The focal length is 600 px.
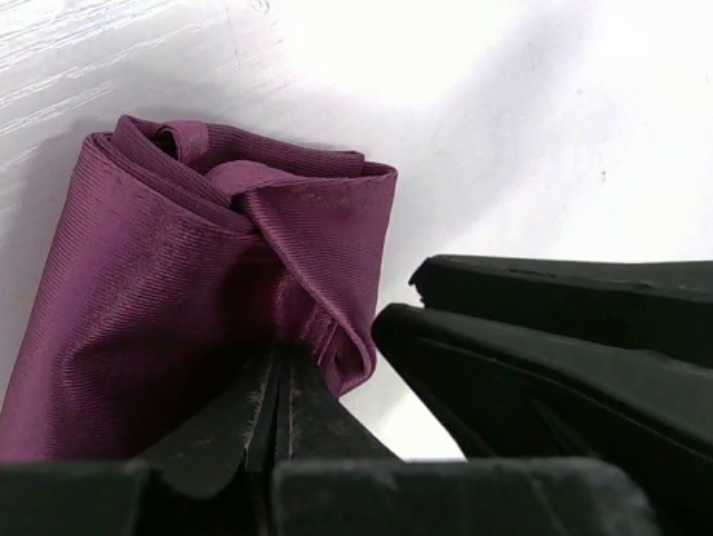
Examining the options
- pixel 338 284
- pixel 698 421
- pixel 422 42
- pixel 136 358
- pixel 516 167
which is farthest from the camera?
pixel 516 167

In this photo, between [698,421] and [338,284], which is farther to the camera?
[338,284]

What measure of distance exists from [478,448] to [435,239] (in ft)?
0.26

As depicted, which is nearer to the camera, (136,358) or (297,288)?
(136,358)

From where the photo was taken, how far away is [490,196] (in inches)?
8.10

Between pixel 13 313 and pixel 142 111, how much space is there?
0.05m

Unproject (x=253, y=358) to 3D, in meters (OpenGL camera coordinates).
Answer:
(-0.022, -0.019, -0.127)

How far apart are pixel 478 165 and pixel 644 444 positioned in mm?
118

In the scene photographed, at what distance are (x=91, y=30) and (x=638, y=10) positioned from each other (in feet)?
0.68

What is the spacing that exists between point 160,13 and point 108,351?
0.212 feet

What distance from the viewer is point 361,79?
15.2 cm

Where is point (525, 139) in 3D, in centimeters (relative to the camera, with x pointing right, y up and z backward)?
(5.7, 4.3, -21.0)

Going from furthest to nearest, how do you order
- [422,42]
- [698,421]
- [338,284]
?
[422,42] > [338,284] > [698,421]

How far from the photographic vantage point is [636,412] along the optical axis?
9.2 cm

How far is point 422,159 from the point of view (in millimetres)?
177

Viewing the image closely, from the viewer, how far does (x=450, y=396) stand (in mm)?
125

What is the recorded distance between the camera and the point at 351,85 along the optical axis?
0.495 ft

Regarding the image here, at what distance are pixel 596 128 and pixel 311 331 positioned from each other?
6.28 inches

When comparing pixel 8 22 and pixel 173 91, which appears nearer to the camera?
pixel 8 22

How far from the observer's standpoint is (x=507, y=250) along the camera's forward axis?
8.77 inches

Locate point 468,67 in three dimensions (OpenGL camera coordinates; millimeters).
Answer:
(32, 58, -179)

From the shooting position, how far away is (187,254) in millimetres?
106

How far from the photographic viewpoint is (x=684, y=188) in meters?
0.32
